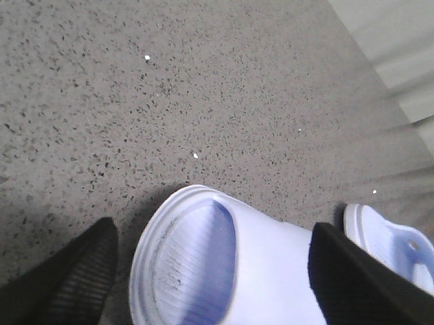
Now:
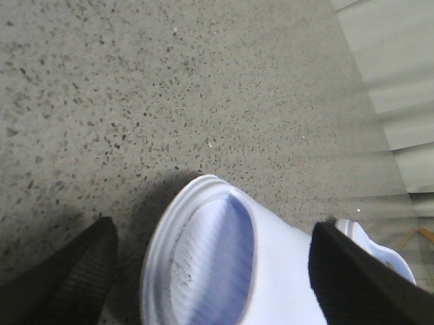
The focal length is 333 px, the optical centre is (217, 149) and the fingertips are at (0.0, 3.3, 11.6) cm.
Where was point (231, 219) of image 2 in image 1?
[221, 223]
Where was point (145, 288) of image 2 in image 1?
[131, 296]
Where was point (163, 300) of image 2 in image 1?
[147, 305]
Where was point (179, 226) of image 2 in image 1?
[157, 238]
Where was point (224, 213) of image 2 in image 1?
[211, 218]
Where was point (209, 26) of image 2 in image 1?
[182, 46]
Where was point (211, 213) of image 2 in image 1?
[197, 220]
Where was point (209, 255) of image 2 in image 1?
[200, 259]
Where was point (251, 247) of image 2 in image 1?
[235, 247]
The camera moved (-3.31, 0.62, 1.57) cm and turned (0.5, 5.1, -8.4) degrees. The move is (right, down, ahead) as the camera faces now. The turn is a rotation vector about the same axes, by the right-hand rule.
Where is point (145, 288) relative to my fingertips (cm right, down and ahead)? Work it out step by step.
In image 1: (131, 296)
Lens distortion: small
Without the rotation = (131, 296) rotated by (-0.5, -5.1, 8.4) degrees = (76, 287)
Parallax in x = 76 - 145 = -69 px
Pixels from centre = 76 - 217 = -141 px
Depth = (focal length * move right - pixels from centre * move ahead) / parallax = (333 * (-3.31) - (-141) * 1.57) / (-69) = (-1102.23 - (-221.37)) / (-69) = -880.86 / (-69) = 12.8 cm
Right of the camera = (x - centre x) * depth / focal length = (145 - 217) * 12.8 / 333 = -2.8 cm
Down from the camera = (y - centre y) * depth / focal length = (288 - 149) * 12.8 / 333 = 5.3 cm
From the fingertips = (right, down, depth) - fingertips = (-2.8, 5.3, 12.8) - (0.0, 3.3, 11.6) = (-2.8, 2.0, 1.2) cm
Would the fingertips close on that exact spot? no
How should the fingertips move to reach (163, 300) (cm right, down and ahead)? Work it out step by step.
In image 1: (147, 305)
Lens distortion: small
Without the rotation = (147, 305) rotated by (-0.5, -5.1, 8.4) degrees = (92, 298)
Parallax in x = 92 - 163 = -71 px
Pixels from centre = 92 - 217 = -125 px
Depth = (focal length * move right - pixels from centre * move ahead) / parallax = (333 * (-3.31) - (-125) * 1.57) / (-71) = (-1102.23 - (-196.25)) / (-71) = -905.98 / (-71) = 12.8 cm
Right of the camera = (x - centre x) * depth / focal length = (163 - 217) * 12.8 / 333 = -2.1 cm
Down from the camera = (y - centre y) * depth / focal length = (300 - 149) * 12.8 / 333 = 5.8 cm
From the fingertips = (right, down, depth) - fingertips = (-2.1, 5.8, 12.8) - (0.0, 3.3, 11.6) = (-2.1, 2.5, 1.2) cm
Would the fingertips close on that exact spot? no
